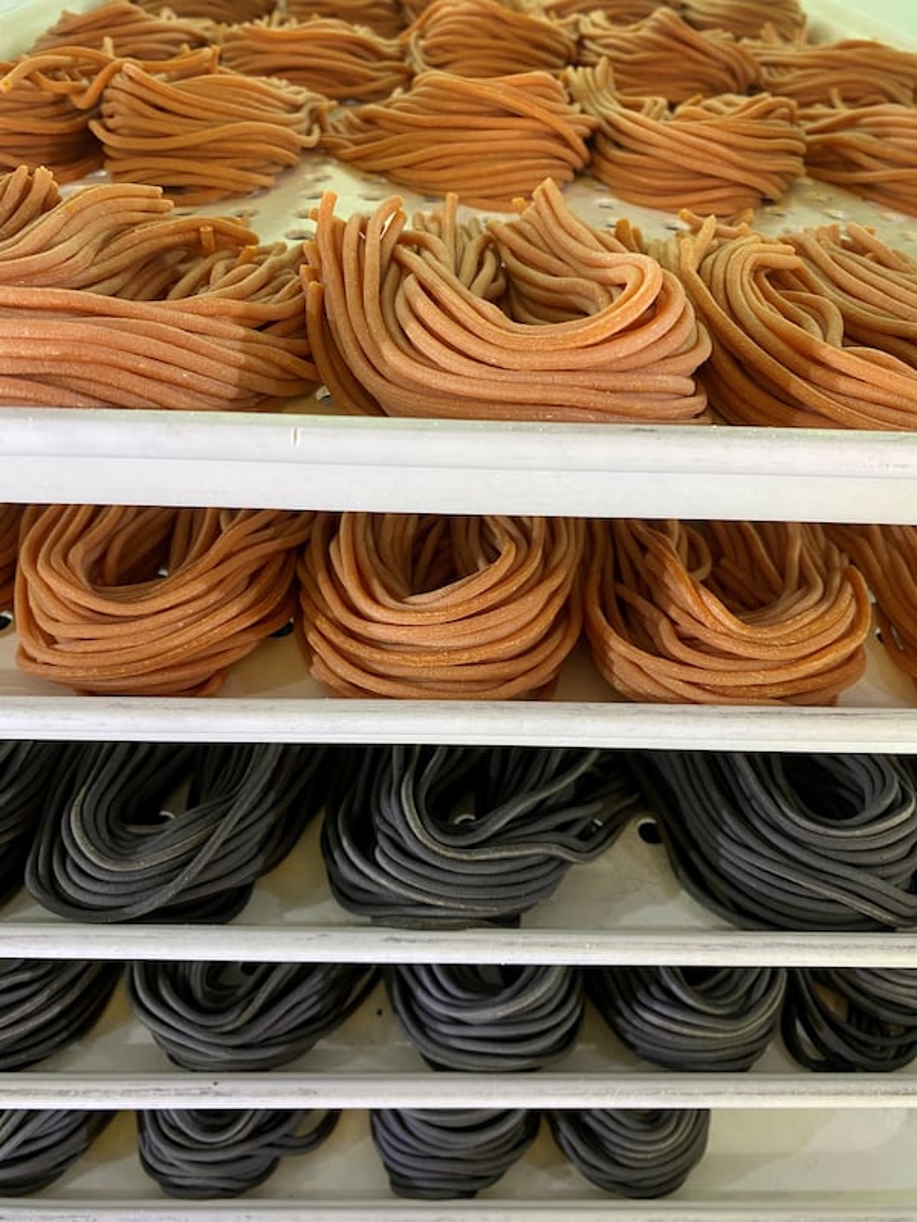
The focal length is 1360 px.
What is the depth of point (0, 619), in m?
0.489
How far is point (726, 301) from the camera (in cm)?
47.0
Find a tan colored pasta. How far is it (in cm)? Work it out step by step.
Position in the image: (506, 347)
Edges: (307, 295), (708, 347)
Span in the image = √((708 - 307)² + (347 - 295)²) = 404 px
True span ≈ 13.0 cm
Distance from the camera = focal length · true span / span in the image = 1360 · 13.0 / 404 = 43.8 cm
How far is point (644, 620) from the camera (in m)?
0.475
